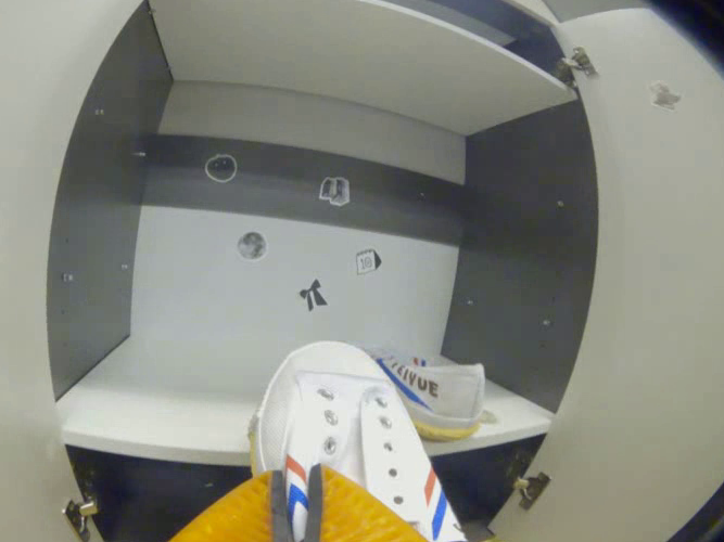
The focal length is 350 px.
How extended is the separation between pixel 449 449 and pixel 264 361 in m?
0.333

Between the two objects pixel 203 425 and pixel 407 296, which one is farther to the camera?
pixel 407 296

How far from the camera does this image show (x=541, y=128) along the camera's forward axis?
16.78 inches

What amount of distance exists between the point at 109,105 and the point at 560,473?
0.639 m

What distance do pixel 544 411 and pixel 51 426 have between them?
495mm

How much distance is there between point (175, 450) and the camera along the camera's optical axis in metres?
0.187

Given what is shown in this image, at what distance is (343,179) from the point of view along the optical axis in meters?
0.513

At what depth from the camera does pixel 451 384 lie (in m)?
0.274

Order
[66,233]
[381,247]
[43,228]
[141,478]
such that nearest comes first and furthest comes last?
1. [43,228]
2. [66,233]
3. [141,478]
4. [381,247]

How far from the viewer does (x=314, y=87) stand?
0.463 meters

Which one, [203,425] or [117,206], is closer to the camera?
[203,425]

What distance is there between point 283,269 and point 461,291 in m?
0.300

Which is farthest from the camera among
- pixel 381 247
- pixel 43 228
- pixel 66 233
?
pixel 381 247

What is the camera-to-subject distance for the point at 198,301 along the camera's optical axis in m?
0.453

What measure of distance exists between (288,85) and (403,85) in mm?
172

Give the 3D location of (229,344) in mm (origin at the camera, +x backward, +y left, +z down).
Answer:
(-478, 195, 124)

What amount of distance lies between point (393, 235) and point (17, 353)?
51.6 centimetres

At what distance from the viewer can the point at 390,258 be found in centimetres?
56.0

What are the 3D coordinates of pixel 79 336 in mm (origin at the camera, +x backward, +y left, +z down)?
(-241, 262, 66)

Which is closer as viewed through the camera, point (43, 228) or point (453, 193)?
point (43, 228)

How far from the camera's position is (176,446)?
0.190m

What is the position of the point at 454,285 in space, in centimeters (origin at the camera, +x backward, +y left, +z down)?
(-61.0, -16.7, 2.7)

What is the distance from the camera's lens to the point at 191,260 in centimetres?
44.2
